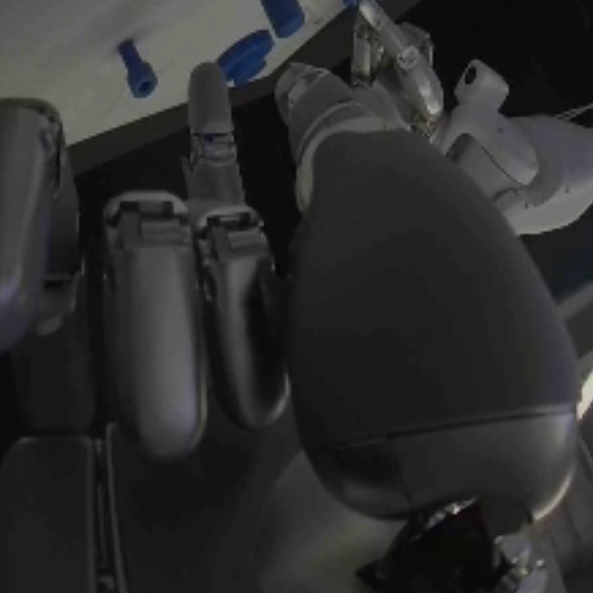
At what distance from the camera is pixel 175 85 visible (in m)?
0.268

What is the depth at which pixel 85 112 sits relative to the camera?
20.4 centimetres

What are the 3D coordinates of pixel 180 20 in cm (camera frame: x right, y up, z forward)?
(-5.9, 10.7, 15.1)

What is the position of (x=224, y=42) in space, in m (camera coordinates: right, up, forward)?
(-0.055, 0.151, 0.240)

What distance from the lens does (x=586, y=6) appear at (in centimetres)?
86.9

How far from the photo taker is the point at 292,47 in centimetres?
38.1

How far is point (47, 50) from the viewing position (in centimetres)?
10.5

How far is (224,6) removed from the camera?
171 mm

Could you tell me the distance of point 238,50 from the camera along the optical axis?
10.45 inches

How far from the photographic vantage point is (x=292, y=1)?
13.5cm

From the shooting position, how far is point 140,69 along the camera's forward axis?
13.7cm
